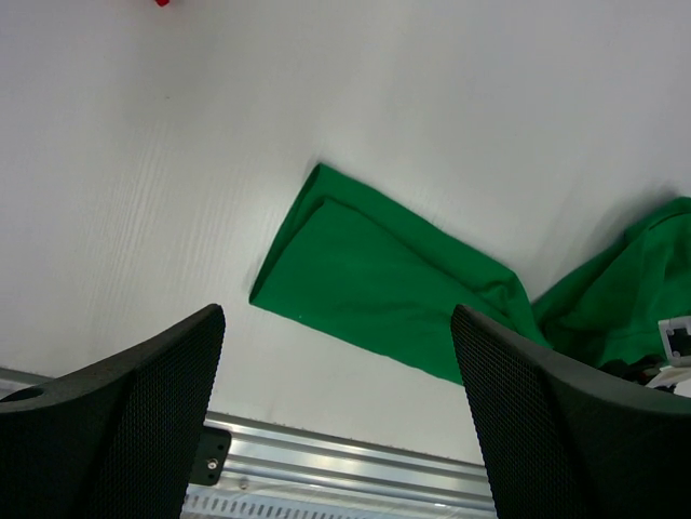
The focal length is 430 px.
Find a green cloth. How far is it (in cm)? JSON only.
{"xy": [356, 267], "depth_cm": 42.0}
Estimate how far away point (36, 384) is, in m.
0.408
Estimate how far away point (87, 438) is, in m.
0.068
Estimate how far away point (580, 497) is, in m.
0.073
